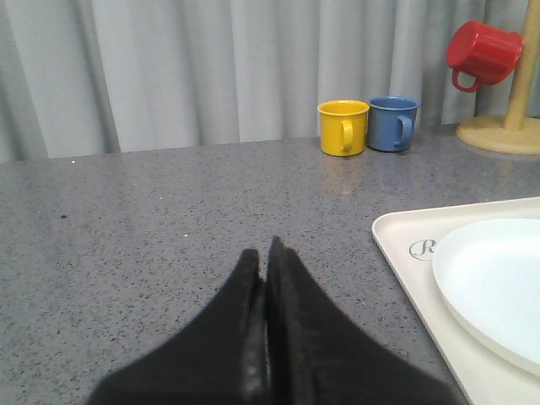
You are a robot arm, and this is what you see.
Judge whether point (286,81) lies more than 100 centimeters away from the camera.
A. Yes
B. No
B.
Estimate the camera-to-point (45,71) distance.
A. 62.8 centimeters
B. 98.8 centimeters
A.
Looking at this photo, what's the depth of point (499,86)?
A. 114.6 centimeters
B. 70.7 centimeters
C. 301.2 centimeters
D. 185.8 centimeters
B.
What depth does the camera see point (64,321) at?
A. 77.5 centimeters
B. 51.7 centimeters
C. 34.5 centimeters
C.
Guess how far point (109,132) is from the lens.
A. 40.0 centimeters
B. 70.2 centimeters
B.
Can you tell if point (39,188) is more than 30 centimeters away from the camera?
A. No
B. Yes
B.
